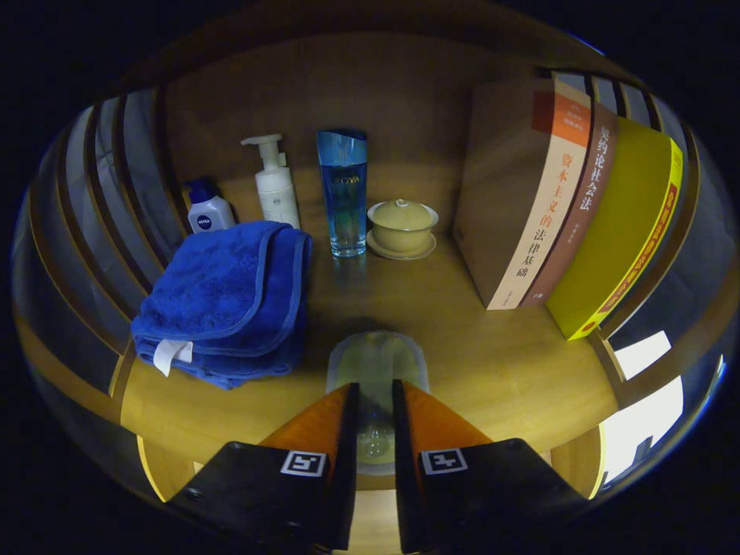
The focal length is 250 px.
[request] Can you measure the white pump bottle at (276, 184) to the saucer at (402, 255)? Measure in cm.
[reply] Around 18.4 cm, point to point.
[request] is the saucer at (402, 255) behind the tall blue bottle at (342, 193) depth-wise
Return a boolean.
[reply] true
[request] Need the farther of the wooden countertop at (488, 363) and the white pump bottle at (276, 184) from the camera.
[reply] The white pump bottle, I'd say.
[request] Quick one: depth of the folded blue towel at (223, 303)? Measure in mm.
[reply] 178 mm.
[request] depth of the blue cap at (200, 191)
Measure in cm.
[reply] I'd say 25.6 cm.
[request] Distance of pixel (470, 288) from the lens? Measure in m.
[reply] Approximately 0.282 m.
